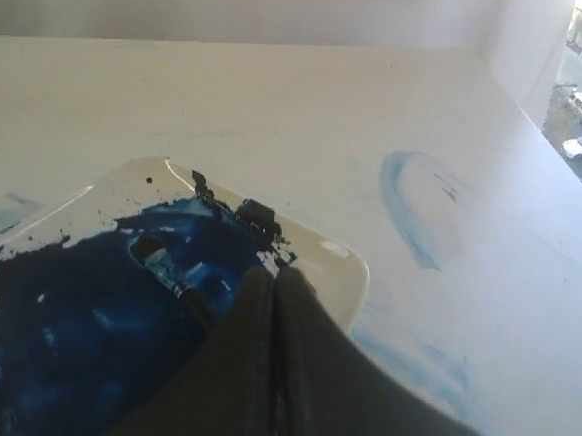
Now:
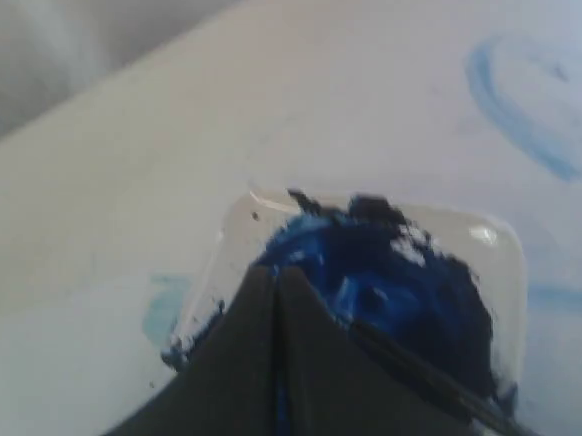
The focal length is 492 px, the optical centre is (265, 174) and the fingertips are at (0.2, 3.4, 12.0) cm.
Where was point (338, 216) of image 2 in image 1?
[223, 212]
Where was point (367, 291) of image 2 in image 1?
[214, 279]
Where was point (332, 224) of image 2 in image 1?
[215, 216]
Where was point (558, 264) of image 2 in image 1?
[390, 320]
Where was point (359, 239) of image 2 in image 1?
[231, 238]
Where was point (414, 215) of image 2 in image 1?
[290, 236]
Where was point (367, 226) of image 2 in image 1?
[244, 230]
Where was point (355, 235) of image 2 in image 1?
[229, 233]
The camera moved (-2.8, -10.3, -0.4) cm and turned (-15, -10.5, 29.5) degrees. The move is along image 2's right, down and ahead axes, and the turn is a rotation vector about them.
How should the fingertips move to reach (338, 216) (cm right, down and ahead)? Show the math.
Match in image 1: (223, 212)
Lens distortion: small
Corrected for the turn = (223, 212) rotated by (15, 10.5, -29.5) degrees = (301, 80)
Shift in y = 80 - 216 = -136 px
Pixels from centre = 80 - 174 = -94 px
Depth = (focal length * move down - pixels from centre * move ahead) / shift = (492 * (-10.3) - (-94) * (-0.4)) / (-136) = (-5067.6 - 37.6) / (-136) = -5105.2 / (-136) = 37.5 cm
Right of the camera = (x - centre x) * depth / focal length = (338 - 265) * 37.5 / 492 = 5.6 cm
Down from the camera = (y - centre y) * depth / focal length = (216 - 174) * 37.5 / 492 = 3.2 cm
Offset = (right, down, depth) - fingertips = (5.6, 3.2, 37.5) - (0.2, 3.4, 12.0) = (5.4, -0.2, 25.5) cm
Between the fingers? no
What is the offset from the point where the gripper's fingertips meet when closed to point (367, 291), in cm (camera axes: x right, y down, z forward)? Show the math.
Match in image 1: (214, 279)
Lens distortion: small
Corrected for the turn = (214, 279) rotated by (15, 10.5, -29.5) degrees = (326, 142)
Shift in y = 142 - 291 = -149 px
Pixels from centre = 142 - 174 = -32 px
Depth = (focal length * move down - pixels from centre * move ahead) / shift = (492 * (-10.3) - (-32) * (-0.4)) / (-149) = (-5067.6 - 12.8) / (-149) = -5080.4 / (-149) = 34.1 cm
Right of the camera = (x - centre x) * depth / focal length = (367 - 265) * 34.1 / 492 = 7.1 cm
Down from the camera = (y - centre y) * depth / focal length = (291 - 174) * 34.1 / 492 = 8.1 cm
Offset = (right, down, depth) - fingertips = (7.1, 8.1, 34.1) - (0.2, 3.4, 12.0) = (6.9, 4.7, 22.1) cm
Between the fingers? no
